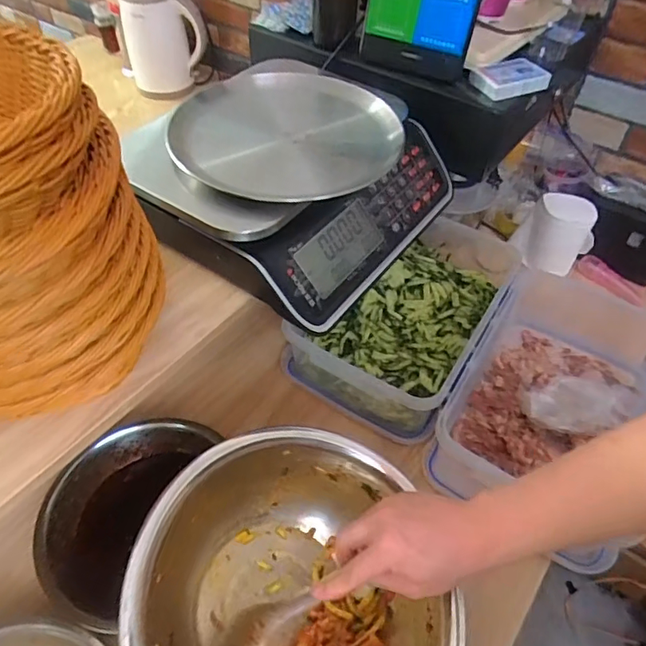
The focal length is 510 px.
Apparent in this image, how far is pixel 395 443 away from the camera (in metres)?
0.71

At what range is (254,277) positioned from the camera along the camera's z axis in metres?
0.50

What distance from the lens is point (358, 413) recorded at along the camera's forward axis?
734mm

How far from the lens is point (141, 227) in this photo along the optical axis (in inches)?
15.98

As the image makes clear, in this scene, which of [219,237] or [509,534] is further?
[219,237]

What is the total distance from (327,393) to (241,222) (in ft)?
1.06

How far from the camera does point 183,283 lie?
0.55m

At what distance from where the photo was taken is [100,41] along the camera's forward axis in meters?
1.36

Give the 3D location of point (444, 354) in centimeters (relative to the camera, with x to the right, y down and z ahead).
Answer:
(17.4, 4.5, 73.3)

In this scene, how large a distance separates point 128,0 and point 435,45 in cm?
83.6

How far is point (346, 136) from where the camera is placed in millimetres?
575

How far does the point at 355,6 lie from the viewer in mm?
673

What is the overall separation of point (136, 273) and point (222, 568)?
12.00 inches

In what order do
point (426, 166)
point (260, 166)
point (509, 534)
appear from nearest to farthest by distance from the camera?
point (509, 534)
point (260, 166)
point (426, 166)

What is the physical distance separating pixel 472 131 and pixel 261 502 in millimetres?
550

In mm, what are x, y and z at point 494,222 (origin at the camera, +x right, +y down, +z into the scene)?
(334, -195, 1002)

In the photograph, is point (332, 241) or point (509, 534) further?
point (332, 241)

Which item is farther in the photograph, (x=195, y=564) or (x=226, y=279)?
(x=226, y=279)

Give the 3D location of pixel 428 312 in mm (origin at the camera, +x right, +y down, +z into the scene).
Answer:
(163, -17, 791)

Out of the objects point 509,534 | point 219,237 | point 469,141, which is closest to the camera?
point 509,534

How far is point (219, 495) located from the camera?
1.670 feet

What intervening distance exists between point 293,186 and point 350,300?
0.13m

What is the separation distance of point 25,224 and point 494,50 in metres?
0.61
